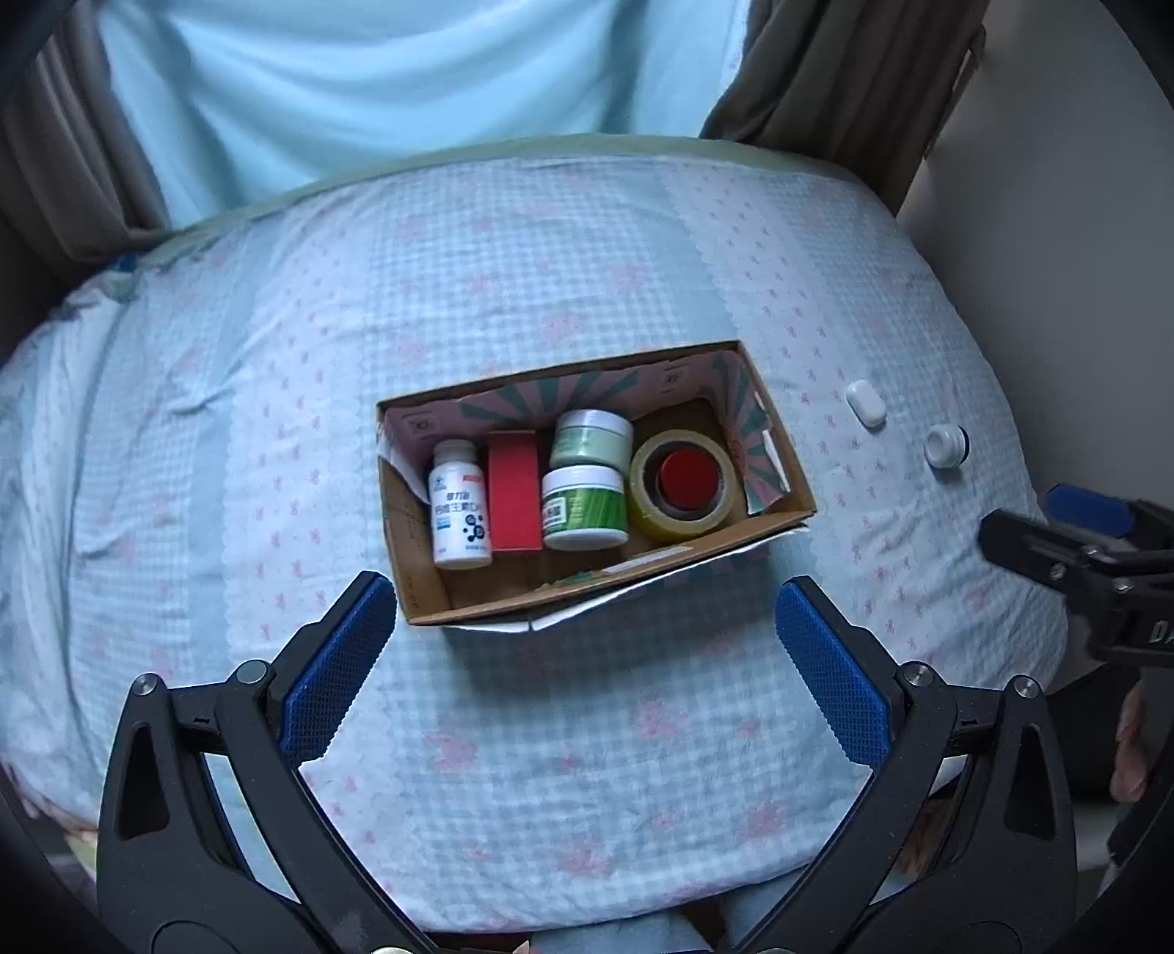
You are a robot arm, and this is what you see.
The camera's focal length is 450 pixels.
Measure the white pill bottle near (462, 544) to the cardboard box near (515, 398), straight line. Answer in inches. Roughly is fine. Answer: roughly 5 inches
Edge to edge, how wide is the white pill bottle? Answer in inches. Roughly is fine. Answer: roughly 2 inches
